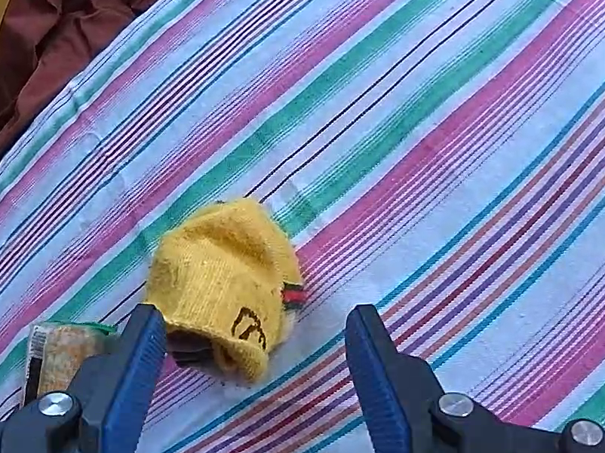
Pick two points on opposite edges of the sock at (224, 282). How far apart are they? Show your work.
Actual span ≈ 6.0 cm
Edges: (187, 362), (261, 205)
Apparent span = √((261 - 187)² + (362 - 205)²) = 174 px
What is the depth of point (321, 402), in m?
0.156
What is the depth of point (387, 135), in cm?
18.8
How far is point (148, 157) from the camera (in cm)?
25.0
